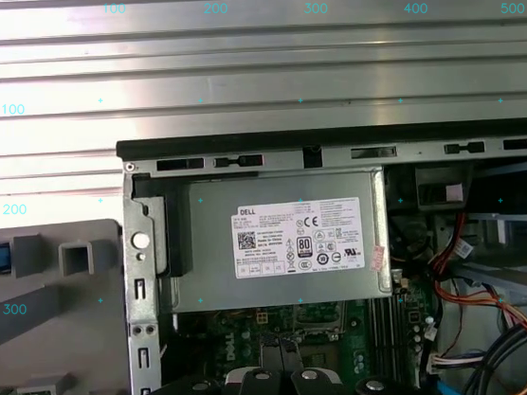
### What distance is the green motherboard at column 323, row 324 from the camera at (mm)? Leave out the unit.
357

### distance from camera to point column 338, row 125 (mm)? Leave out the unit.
388

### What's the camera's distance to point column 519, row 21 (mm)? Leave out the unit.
400

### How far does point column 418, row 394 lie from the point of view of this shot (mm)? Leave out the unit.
100

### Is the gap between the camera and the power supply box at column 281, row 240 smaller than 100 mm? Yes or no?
no

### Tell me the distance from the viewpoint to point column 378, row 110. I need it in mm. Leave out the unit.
390

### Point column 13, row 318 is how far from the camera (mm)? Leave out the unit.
290

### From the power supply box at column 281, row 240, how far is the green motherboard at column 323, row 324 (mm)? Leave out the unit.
172

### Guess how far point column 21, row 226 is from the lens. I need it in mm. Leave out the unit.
369

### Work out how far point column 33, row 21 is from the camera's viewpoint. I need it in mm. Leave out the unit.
378

